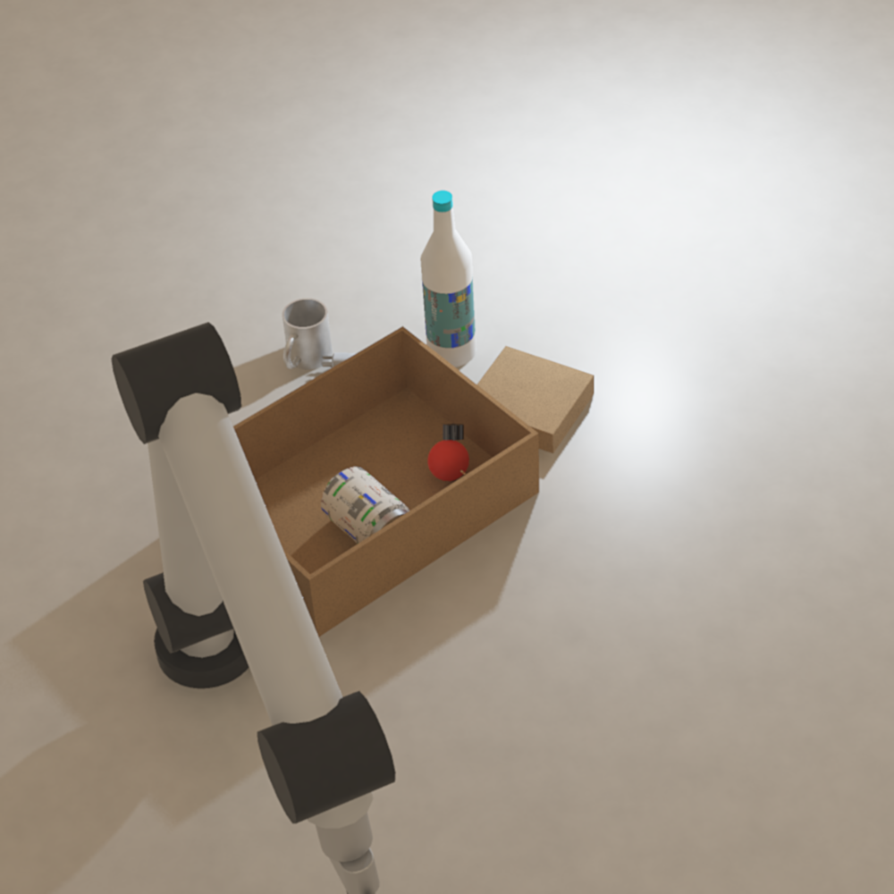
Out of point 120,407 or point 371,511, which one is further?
point 120,407

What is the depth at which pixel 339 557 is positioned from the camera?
274.1 centimetres

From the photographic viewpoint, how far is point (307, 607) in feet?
9.094

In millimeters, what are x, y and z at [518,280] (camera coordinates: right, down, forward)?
(114, -264, 3292)

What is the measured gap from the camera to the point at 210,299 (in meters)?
3.295

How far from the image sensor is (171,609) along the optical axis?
2.661 m

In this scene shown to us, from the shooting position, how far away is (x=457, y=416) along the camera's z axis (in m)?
3.042

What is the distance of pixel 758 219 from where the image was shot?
3.369 metres

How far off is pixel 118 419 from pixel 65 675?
0.483 meters

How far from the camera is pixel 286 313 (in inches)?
124.01

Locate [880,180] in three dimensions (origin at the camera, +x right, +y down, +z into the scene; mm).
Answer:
(714, -440, 3425)

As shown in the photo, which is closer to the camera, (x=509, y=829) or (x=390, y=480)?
(x=509, y=829)

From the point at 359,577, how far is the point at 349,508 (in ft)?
0.391

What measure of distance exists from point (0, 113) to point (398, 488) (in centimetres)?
118.4

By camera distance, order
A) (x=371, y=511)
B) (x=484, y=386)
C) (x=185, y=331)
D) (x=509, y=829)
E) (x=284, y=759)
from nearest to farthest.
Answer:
1. (x=284, y=759)
2. (x=185, y=331)
3. (x=509, y=829)
4. (x=371, y=511)
5. (x=484, y=386)

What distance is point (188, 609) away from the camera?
2.659 meters

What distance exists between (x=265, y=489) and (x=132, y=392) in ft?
2.567
